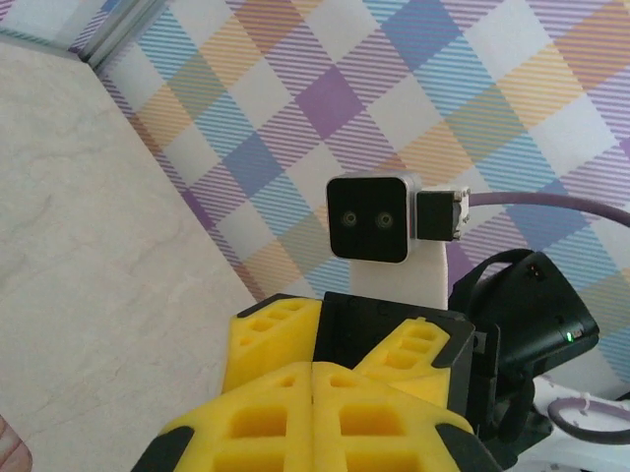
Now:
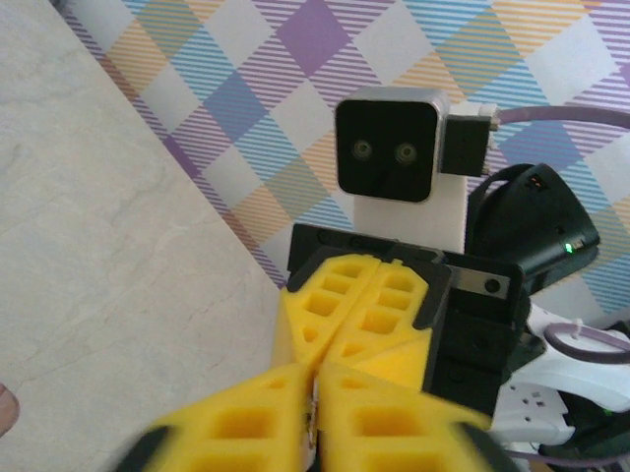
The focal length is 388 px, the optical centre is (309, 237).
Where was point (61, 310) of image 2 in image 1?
[75, 359]
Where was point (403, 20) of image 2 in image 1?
[413, 92]
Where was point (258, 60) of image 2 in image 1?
[277, 123]
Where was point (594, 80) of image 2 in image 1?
[596, 152]
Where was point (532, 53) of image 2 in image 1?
[535, 126]
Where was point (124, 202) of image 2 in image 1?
[142, 252]
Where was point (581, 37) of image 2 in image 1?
[580, 113]
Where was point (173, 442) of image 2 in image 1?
on the gripper
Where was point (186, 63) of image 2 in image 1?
[209, 123]
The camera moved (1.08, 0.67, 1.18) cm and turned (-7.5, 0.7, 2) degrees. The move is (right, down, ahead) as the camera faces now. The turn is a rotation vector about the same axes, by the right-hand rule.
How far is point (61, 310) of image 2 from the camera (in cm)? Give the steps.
In image 1: (75, 359)
Lens distortion: small
With the camera's turn undone = (75, 359) rotated by (7.5, -0.7, -2) degrees = (80, 314)
Disparity in x = 80 − 61 = 19 px
Pixels from centre = 80 − 309 = -229 px
Depth = (focal length × move right − pixels from centre × move ahead) / disparity = (388 × 1.08 − (-229) × 1.18) / 19 = (419.04 − (-270.22)) / 19 = 689.26 / 19 = 36.3 cm
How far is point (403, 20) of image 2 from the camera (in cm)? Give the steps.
In image 1: (413, 92)
Lens distortion: small
With the camera's turn undone = (413, 92) rotated by (7.5, -0.7, -2) degrees = (408, 28)
Disparity in y = 28 − 20 = 8 px, too small to triangulate
Estimated depth ≈ 57.2 cm
